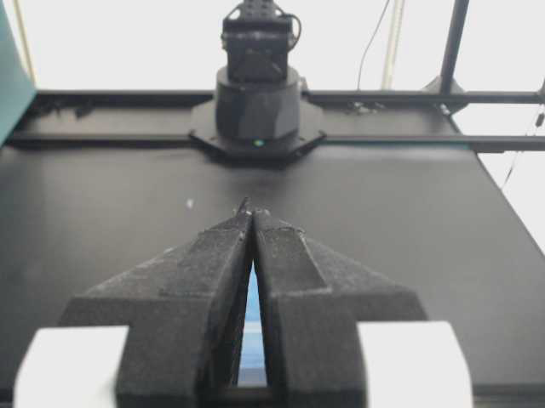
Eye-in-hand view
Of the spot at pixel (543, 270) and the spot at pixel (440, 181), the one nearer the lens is the spot at pixel (543, 270).
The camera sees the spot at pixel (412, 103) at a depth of 34in.
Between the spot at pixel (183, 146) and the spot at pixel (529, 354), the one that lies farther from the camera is the spot at pixel (183, 146).
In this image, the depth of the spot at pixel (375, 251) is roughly 20in.
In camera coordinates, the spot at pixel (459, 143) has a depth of 29in.
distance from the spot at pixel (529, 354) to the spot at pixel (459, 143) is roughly 15in
